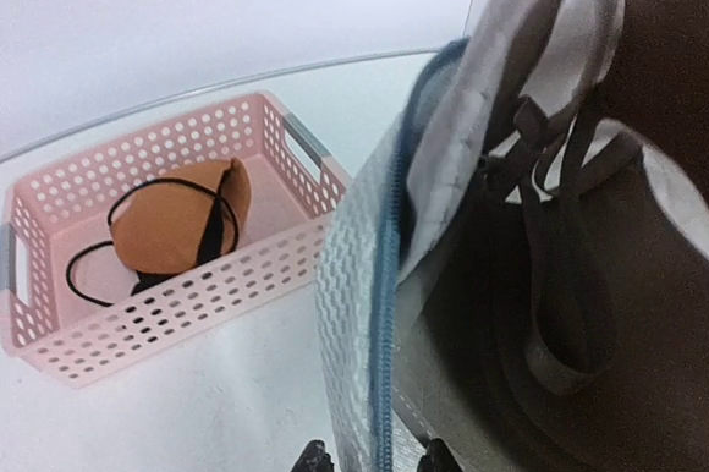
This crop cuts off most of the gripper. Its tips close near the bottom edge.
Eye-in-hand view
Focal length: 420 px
### In the left-right direction, how far is the pink basket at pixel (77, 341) from the fingers (inches)? Return JSON. Positive means left.
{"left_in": 8.1}

